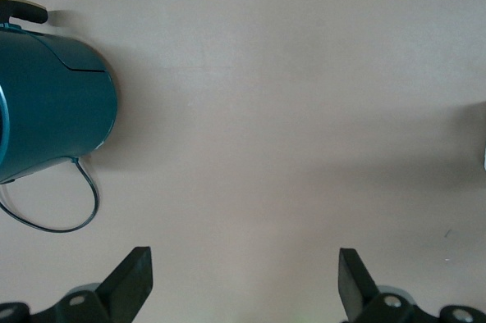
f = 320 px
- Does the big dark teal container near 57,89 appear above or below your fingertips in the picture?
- Above.
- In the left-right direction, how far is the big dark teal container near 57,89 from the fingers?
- Left 0.284 m.
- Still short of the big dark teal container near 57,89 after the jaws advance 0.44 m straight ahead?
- Nope.
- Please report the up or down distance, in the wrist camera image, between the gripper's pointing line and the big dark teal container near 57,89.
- Up 0.120 m.
